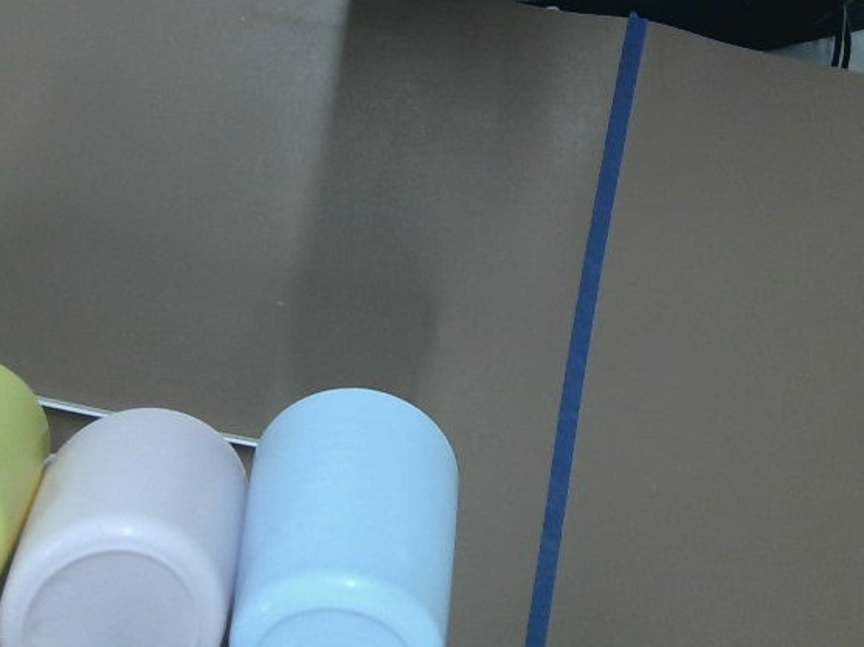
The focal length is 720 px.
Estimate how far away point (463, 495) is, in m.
0.349
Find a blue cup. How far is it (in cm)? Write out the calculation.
Location: (352, 498)
Edge pixels: (246, 514), (455, 529)
Size in pixels = sqrt((455 - 246)^2 + (529 - 514)^2) = 210 px
Actual size: about 6.3 cm
Distance from the camera = focal length * actual size / size in pixels = 720 * 6.3 / 210 = 21.6 cm
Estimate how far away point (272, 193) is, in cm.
35.8
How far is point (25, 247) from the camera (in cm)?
34.8
